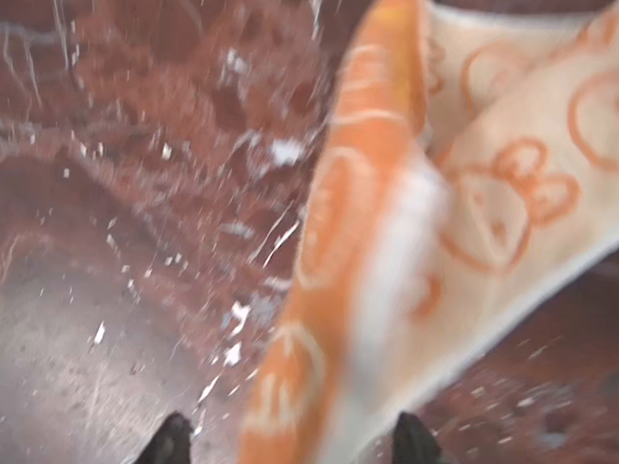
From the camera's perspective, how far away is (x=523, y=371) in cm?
28.3

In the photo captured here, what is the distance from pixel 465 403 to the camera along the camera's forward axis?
0.28 m

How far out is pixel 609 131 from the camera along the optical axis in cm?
19.8

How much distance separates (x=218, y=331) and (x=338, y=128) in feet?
0.53

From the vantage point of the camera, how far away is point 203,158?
271mm

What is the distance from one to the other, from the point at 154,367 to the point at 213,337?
0.04m

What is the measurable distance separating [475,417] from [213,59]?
0.27 meters

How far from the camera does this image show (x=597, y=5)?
0.958 ft

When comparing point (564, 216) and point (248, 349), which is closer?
point (564, 216)

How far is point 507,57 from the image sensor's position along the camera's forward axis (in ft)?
0.89

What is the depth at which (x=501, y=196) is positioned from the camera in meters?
0.20

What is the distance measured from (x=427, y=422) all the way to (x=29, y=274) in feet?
0.86

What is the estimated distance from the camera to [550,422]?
28.4 cm

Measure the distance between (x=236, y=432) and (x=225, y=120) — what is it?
182mm

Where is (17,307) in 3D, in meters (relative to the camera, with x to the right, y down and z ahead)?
(-0.182, 0.043, 0.261)

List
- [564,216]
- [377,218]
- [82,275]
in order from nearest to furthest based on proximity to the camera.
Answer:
[377,218] < [564,216] < [82,275]

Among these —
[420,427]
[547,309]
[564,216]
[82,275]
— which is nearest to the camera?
[420,427]

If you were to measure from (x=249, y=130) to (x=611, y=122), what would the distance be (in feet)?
0.63

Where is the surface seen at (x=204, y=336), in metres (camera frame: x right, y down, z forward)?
(-0.066, 0.060, 0.269)

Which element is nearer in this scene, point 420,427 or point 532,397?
point 420,427

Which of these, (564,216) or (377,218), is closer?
(377,218)

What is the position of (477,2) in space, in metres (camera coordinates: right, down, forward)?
(0.114, -0.148, 0.287)

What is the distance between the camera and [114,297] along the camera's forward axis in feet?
0.87
